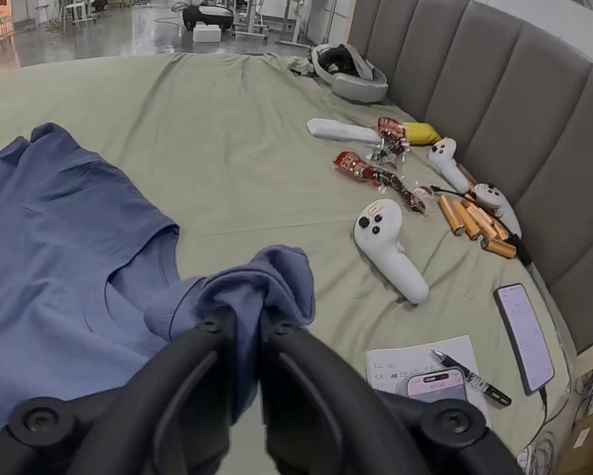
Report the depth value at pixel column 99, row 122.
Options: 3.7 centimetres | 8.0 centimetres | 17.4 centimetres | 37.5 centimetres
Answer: 37.5 centimetres
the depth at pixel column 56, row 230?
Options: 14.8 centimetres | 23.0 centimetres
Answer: 23.0 centimetres
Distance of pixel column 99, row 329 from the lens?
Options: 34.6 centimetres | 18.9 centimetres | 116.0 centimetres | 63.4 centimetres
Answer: 18.9 centimetres
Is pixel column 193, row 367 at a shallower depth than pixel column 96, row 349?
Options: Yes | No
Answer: Yes
